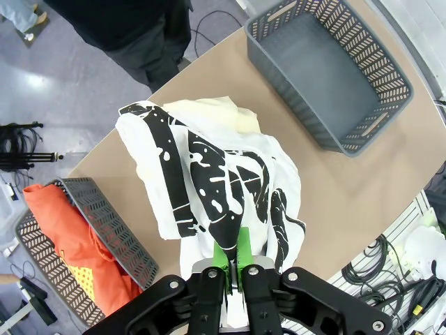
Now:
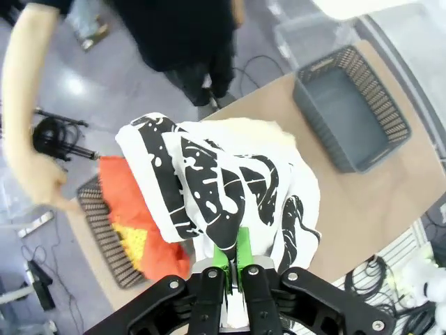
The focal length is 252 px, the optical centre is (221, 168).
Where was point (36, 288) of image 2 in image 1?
[34, 304]
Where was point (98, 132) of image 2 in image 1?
[55, 129]
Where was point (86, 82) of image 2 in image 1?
[35, 78]
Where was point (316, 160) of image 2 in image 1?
[290, 138]
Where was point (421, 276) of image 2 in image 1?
[427, 251]
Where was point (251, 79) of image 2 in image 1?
[207, 39]
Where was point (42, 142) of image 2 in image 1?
[2, 156]
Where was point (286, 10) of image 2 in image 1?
out of view
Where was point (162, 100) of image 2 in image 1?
[113, 81]
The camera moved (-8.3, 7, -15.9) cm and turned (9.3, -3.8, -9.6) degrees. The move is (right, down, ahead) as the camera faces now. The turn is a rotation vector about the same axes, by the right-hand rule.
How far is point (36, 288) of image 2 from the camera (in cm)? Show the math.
In image 1: (34, 304)
Lens distortion: too large to triangulate
Depth: about 155.8 cm
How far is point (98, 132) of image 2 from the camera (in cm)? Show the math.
In image 1: (55, 129)
Lens distortion: too large to triangulate
Depth: about 169.4 cm
